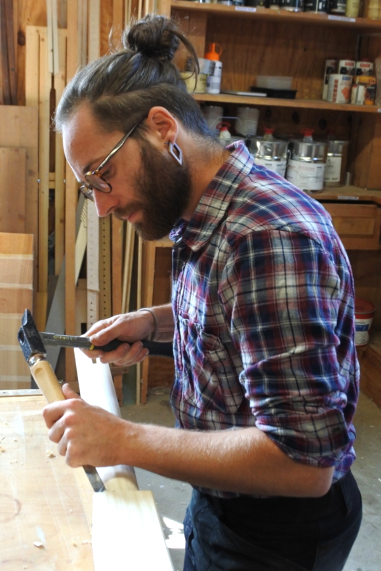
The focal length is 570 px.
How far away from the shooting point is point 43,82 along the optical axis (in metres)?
3.10

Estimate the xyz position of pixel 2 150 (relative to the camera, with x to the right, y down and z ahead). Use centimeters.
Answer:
(-100, -72, 302)

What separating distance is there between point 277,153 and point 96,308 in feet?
4.33

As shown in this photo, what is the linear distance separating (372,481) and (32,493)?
6.89 ft

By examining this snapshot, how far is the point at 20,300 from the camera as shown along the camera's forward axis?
2785 mm

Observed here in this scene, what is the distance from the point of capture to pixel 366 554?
2.37 m

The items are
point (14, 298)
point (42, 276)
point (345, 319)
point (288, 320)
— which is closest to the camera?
point (288, 320)

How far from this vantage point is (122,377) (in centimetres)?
351

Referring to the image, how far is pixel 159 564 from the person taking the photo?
2.83 feet

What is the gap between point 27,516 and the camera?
3.45 feet

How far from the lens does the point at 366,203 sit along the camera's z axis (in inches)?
130

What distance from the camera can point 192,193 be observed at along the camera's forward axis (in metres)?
1.20

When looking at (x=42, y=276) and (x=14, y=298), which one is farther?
(x=42, y=276)

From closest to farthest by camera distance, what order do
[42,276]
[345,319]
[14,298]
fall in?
[345,319] → [14,298] → [42,276]

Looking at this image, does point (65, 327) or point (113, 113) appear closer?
point (113, 113)

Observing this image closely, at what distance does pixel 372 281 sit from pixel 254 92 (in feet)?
4.88

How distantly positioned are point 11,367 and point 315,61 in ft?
7.87

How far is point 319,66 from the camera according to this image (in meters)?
3.31

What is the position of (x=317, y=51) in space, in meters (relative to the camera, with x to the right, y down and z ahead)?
(0.73, -1.35, 3.28)

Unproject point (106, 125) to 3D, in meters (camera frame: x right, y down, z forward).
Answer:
(-0.17, -0.32, 1.15)

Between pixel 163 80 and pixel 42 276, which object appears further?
pixel 42 276

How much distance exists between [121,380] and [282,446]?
8.38 feet

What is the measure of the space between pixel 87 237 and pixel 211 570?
7.20 ft
